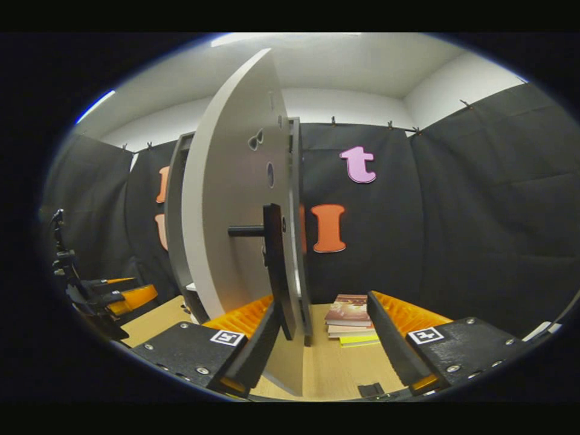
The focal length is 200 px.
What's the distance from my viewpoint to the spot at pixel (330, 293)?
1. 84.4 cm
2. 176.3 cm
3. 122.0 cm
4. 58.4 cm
1. 84.4 cm

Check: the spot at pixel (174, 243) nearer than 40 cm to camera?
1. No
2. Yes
1. No

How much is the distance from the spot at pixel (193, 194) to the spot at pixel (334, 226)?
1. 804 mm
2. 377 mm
1. 804 mm

